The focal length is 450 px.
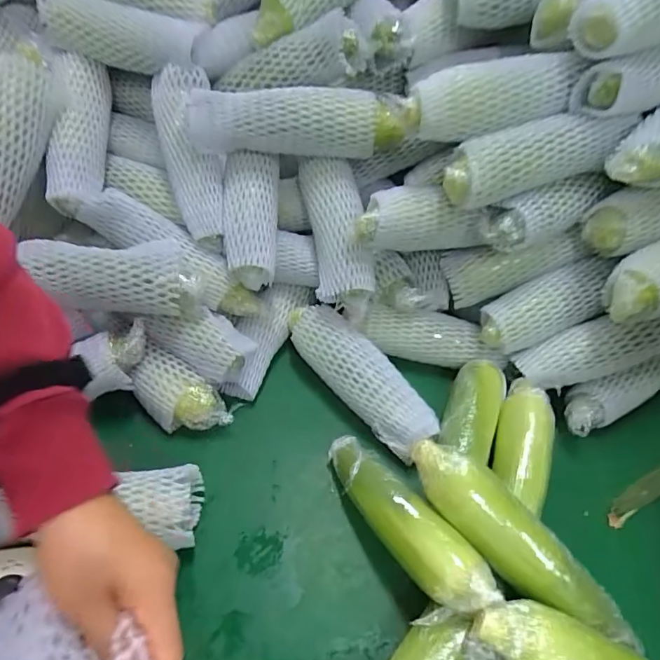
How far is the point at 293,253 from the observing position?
572 mm

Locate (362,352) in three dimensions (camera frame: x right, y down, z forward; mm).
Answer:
(36, 27, 514)

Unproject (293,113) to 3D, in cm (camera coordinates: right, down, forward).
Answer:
(-4.2, -23.6, 50.2)

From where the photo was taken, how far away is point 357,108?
512 mm

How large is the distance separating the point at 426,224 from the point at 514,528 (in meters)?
0.310

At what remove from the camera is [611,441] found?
0.516 m

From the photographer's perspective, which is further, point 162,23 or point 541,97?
point 162,23

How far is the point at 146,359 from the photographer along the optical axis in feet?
1.636

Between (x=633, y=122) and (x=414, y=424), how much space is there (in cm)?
38.0

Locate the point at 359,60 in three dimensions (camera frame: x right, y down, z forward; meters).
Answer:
(0.031, -0.310, 0.540)

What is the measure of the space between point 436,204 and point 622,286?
0.194 meters

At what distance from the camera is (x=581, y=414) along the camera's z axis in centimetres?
49.5

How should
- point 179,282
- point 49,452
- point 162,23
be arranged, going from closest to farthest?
point 49,452 → point 179,282 → point 162,23

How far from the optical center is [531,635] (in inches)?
12.45

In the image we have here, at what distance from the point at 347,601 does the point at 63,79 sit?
656 mm

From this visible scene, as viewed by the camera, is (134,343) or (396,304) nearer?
(134,343)

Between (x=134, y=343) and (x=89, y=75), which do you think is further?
(x=89, y=75)

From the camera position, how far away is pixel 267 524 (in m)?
0.444

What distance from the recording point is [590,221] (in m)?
0.502

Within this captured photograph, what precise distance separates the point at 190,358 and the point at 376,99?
0.351 metres

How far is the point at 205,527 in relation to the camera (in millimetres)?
434

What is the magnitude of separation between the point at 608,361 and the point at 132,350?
1.724 ft

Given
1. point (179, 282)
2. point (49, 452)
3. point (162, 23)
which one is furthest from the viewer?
point (162, 23)
